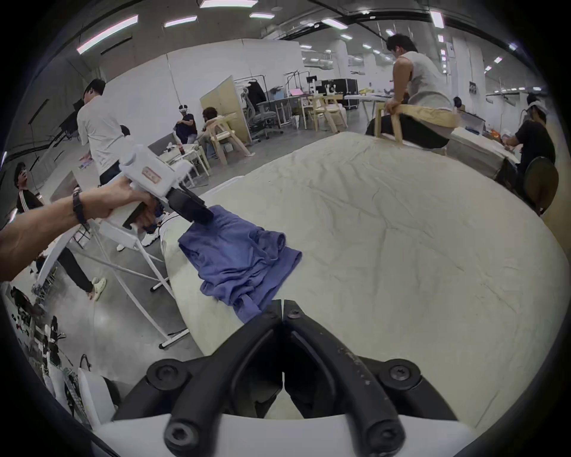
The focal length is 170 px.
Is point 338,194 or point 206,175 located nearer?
point 338,194

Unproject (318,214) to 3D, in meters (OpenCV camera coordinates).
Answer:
(0.081, -0.035, 0.408)

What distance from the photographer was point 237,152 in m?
2.70

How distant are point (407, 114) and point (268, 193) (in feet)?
3.04

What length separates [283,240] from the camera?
1.092ft

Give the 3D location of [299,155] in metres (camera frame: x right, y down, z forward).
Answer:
(0.061, -0.327, 0.706)

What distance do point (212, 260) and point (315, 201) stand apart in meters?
0.29

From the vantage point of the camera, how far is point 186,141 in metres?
2.60

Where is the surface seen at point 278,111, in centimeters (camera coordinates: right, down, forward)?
(-17.6, -293.8, 355.8)

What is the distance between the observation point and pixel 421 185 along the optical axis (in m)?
0.42

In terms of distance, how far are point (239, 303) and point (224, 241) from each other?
14.4 centimetres

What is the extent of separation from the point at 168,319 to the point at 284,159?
3.568 feet

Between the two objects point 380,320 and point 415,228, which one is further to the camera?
point 415,228

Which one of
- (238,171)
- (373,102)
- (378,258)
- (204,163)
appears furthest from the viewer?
(204,163)

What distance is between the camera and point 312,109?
2.69 m

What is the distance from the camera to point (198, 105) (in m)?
3.04

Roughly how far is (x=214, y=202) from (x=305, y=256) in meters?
0.40

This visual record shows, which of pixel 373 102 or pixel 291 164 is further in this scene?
pixel 373 102

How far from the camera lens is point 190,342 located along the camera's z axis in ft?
2.20

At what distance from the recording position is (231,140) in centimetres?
232.9

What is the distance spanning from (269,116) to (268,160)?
1.62 m

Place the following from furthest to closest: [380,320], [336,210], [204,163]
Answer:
[204,163], [336,210], [380,320]

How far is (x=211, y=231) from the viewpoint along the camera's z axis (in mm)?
376
